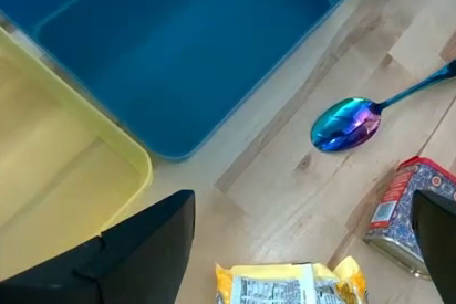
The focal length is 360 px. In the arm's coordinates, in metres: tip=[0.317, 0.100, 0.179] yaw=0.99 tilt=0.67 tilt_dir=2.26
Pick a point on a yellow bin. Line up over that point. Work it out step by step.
Yellow bin: at (16, 149)
Where the gripper would land: (232, 230)
Error right in the picture ≈ -0.166 m
Error up in the picture ≈ 0.056 m
Picture right, in the arm's axes = (cos(yaw), sin(yaw)) = (cos(0.99), sin(0.99)) = (0.549, 0.836)
Picture up, in the arm's axes = (-sin(yaw), cos(yaw)) = (-0.836, 0.549)
Move = error right × picture right + error up × picture up = -0.166 × (0.549, 0.836) + 0.056 × (-0.836, 0.549) = (-0.138, -0.108) m
Target = tip + move = (0.317, 0.100) + (-0.138, -0.108) = (0.179, -0.008) m
Length of the move = √((-0.138)² + (-0.108)²) = 0.175 m
Lined up to begin with (within 0.02 m)? 0.175 ≥ 0.02, so no
